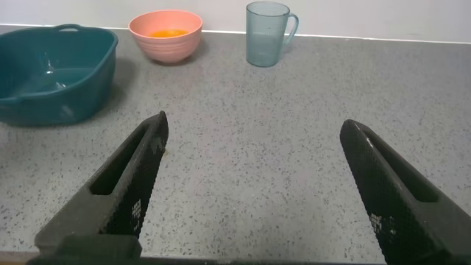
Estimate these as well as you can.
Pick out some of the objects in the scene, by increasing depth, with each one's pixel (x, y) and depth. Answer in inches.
- clear blue plastic mug: [266, 21], 17.3 in
- pink bowl: [171, 49], 17.9 in
- teal plastic basin: [63, 73], 18.0 in
- orange object: [165, 33], 21.1 in

